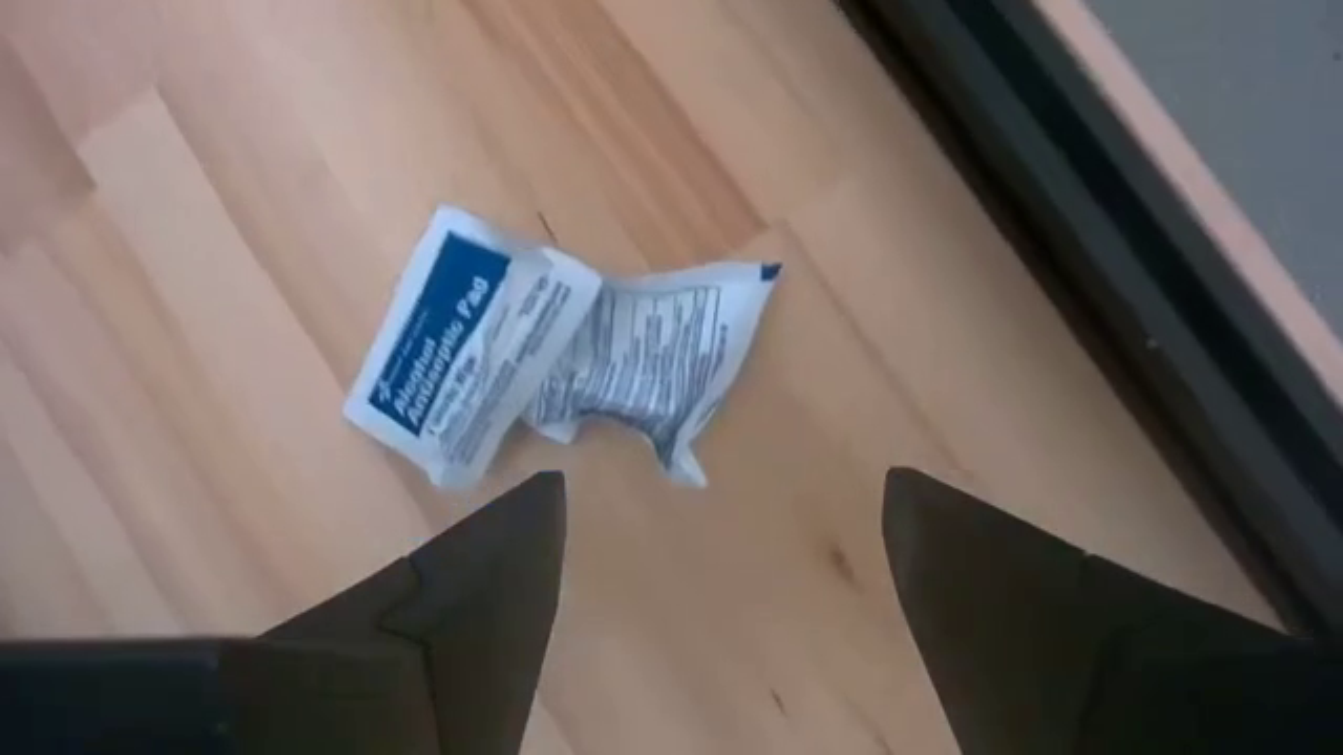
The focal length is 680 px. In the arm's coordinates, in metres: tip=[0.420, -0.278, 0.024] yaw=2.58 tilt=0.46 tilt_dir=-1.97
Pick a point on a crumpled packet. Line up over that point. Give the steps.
Crumpled packet: pixel (557, 365)
Spot straight below the gripper: (733, 485)
Offset right in the image ≈ -0.033 m
Offset up in the image ≈ 0.023 m
Image right, in the arm's axes = (cos(yaw), sin(yaw)) = (cos(2.58), sin(2.58)) = (-0.846, 0.533)
Image up, in the arm's axes = (-sin(yaw), cos(yaw)) = (-0.533, -0.846)
Move = offset right · image right + offset up · image up = -0.033 · (-0.846, 0.533) + 0.023 · (-0.533, -0.846) = (0.016, -0.037) m
New position = tip + move = (0.420, -0.278) + (0.016, -0.037) = (0.436, -0.315) m
Distance to move = √(0.016² + (-0.037)²) = 0.040 m
Already lined up (within 0.02 m)? 0.040 ≥ 0.02, so no
